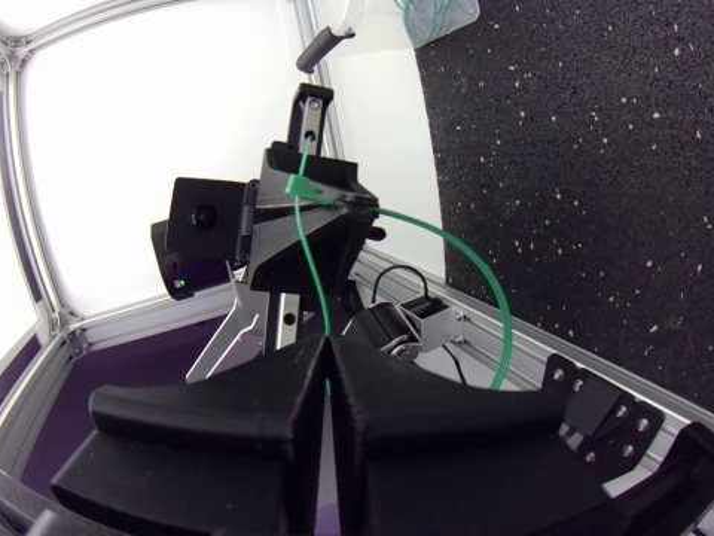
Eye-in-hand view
(1) is the camera less than 30 in away from the surface at (460, 305)
A: No
B: Yes
Solution: B: Yes
(2) is the camera less than 30 in away from the surface at (525, 355)
A: No
B: Yes
Solution: B: Yes
(3) is the camera less than 2 in away from the surface at (194, 493)
A: Yes
B: No
Solution: A: Yes
(4) is the camera less than 10 in away from the surface at (66, 125)
A: No
B: Yes
Solution: A: No
(5) is the camera less than 6.3 in away from the surface at (393, 371)
A: No
B: Yes
Solution: B: Yes
(6) is the camera less than 30 in away from the surface at (546, 372)
A: No
B: Yes
Solution: B: Yes
